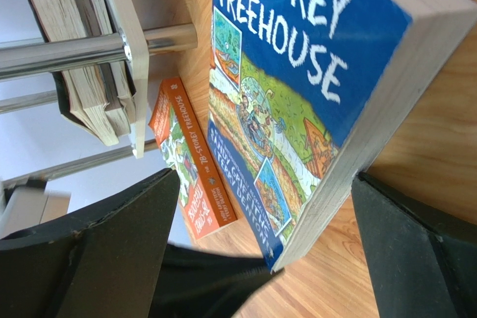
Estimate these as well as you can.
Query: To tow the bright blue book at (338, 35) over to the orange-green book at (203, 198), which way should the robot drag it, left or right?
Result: Left
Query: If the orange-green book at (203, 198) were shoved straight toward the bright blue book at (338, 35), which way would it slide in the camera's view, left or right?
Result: Right
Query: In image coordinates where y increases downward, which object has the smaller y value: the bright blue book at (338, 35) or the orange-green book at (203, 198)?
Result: The bright blue book
